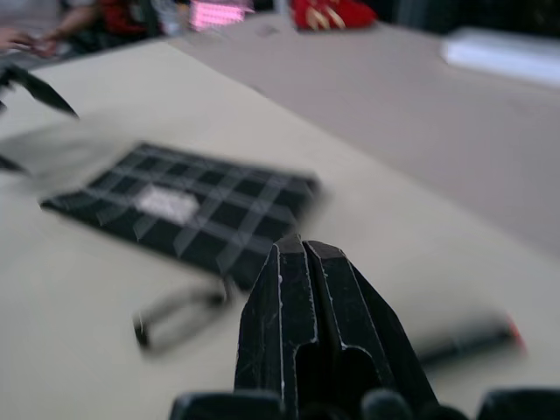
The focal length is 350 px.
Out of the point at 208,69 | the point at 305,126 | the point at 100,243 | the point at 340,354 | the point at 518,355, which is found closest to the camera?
the point at 340,354

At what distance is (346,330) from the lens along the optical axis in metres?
0.06

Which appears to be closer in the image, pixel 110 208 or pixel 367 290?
pixel 367 290

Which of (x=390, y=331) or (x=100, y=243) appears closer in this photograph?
(x=390, y=331)

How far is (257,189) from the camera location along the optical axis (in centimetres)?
29.2

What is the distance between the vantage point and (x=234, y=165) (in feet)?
1.07

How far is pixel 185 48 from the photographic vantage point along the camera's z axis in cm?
70.4

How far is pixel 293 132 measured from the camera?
39.9 centimetres

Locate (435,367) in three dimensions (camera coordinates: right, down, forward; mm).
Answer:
(82, 81, 175)

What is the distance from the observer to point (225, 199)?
11.27 inches

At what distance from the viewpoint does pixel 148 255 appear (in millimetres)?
264

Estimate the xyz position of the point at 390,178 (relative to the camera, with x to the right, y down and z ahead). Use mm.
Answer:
(107, -29, 320)

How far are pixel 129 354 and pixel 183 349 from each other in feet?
0.10

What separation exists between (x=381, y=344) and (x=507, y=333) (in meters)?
0.17

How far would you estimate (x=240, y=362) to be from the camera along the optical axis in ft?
0.21

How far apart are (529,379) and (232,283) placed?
0.564ft

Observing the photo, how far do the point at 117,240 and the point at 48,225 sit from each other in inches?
2.76

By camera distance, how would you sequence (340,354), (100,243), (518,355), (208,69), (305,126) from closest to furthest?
1. (340,354)
2. (518,355)
3. (100,243)
4. (305,126)
5. (208,69)

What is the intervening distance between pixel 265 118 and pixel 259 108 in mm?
31

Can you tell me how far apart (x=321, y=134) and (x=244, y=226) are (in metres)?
0.18

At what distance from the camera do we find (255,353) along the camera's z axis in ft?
0.20

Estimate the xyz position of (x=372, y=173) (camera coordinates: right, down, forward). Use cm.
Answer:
(9.2, -3.4, 32.8)
